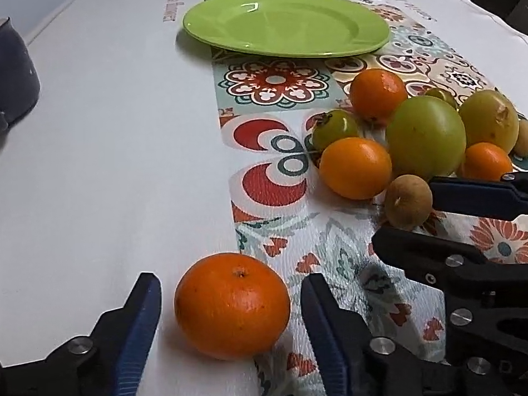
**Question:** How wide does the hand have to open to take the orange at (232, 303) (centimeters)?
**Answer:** Somewhere near 4.0 cm.

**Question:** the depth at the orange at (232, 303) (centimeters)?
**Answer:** 10.7 cm or so.

